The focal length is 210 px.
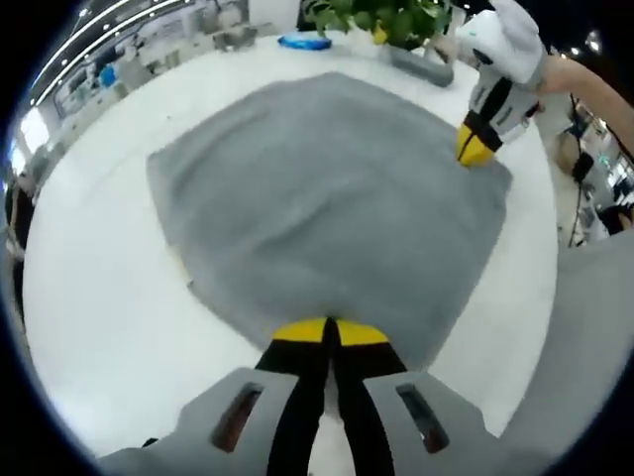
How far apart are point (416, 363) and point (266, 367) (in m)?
0.099

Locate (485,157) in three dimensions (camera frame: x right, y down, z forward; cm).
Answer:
(18.0, -8.5, 17.5)

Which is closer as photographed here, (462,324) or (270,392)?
(270,392)

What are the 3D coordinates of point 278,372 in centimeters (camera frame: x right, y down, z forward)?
(-1.7, 5.0, 6.2)

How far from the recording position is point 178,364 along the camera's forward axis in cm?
9.7

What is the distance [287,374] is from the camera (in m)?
0.062

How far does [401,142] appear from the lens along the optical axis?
0.216 meters

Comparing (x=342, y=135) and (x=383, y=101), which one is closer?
(x=342, y=135)

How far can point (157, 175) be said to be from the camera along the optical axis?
17.6cm

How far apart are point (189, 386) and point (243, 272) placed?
9.5 cm

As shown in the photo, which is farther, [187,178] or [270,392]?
[187,178]

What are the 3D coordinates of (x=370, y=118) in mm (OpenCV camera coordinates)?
(57, -146, 237)

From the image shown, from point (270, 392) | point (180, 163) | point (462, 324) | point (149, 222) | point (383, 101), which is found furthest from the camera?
point (383, 101)

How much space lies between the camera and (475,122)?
171 mm

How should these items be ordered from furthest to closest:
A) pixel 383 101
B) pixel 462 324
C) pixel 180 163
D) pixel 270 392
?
pixel 383 101
pixel 180 163
pixel 462 324
pixel 270 392

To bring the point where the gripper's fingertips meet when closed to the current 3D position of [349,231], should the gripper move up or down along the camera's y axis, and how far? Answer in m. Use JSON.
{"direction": "up", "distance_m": 0.051}

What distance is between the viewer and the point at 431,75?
342 millimetres

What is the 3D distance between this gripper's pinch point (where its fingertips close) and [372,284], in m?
0.038

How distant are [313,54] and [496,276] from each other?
0.634 meters

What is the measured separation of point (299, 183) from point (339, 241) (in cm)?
6.3

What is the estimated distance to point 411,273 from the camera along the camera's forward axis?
13.8cm

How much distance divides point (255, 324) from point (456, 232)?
174 mm

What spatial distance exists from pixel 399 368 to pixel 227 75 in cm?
54.0

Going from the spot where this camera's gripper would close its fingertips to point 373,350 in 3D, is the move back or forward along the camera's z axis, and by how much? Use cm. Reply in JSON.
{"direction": "back", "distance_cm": 4.6}

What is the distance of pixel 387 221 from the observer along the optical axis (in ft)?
0.518

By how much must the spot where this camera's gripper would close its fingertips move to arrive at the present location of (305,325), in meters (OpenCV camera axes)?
(-0.008, -0.001, -0.020)

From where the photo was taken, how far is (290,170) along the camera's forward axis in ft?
0.595
